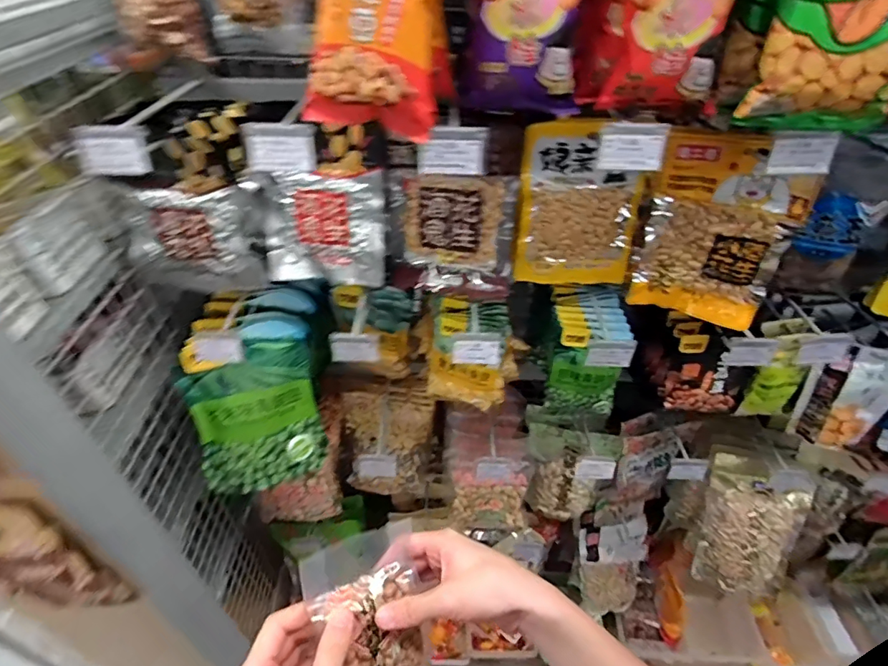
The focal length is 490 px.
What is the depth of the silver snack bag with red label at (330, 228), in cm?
65.7
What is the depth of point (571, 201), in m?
0.629
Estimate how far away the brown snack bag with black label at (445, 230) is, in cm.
66.2
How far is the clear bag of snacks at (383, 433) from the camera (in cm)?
100.5
